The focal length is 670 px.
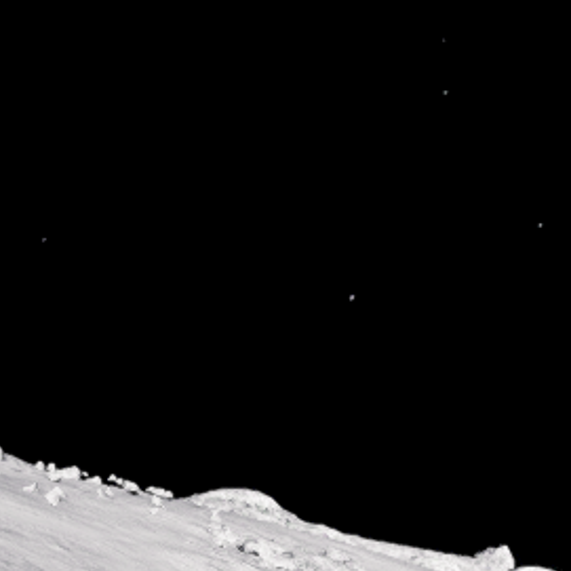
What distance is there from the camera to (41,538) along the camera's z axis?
1455 cm

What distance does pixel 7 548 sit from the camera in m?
12.8

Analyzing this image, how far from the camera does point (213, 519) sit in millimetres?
24909

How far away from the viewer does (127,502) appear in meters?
23.3

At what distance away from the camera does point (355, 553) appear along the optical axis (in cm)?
2868

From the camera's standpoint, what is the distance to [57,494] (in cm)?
1960

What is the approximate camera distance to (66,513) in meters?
18.6

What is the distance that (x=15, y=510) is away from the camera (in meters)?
16.8
